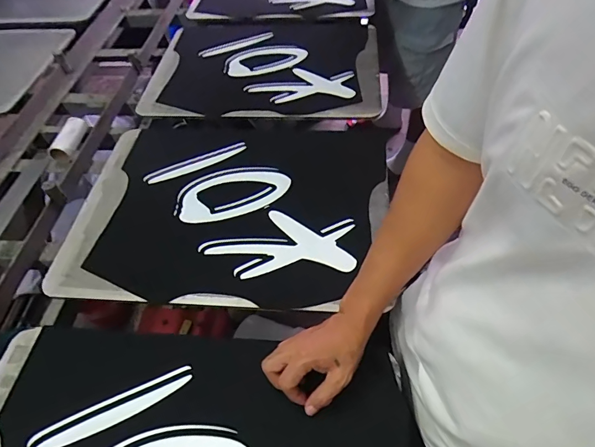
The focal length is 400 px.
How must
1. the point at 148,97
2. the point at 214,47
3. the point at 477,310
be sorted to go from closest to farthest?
the point at 477,310, the point at 148,97, the point at 214,47

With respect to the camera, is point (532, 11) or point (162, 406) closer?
point (532, 11)

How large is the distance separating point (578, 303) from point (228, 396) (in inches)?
16.87

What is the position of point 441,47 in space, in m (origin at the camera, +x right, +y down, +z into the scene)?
(0.450, -0.548, 1.259)

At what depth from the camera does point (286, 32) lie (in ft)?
3.462

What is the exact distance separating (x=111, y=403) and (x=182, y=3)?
46.48 inches

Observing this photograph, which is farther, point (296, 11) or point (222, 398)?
point (296, 11)

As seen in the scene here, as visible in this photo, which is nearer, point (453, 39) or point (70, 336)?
point (70, 336)

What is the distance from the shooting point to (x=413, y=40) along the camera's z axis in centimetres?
124.1

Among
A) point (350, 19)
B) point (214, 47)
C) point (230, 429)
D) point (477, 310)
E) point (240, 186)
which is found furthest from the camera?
point (350, 19)

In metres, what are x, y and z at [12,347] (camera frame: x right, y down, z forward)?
(-0.411, 0.179, 0.583)

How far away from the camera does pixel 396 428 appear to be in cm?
49.3

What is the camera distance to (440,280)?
15.59 inches

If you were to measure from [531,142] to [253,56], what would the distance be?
912 millimetres

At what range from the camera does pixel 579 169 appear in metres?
0.209

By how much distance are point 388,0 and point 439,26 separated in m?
0.175

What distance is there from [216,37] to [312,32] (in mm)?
261

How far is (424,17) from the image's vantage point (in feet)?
3.992

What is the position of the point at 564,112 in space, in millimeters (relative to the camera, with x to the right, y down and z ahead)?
(140, -59, 212)

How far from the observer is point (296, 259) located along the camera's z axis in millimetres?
642

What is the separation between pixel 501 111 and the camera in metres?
0.266

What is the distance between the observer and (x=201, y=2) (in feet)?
3.974

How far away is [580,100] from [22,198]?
97.5 centimetres
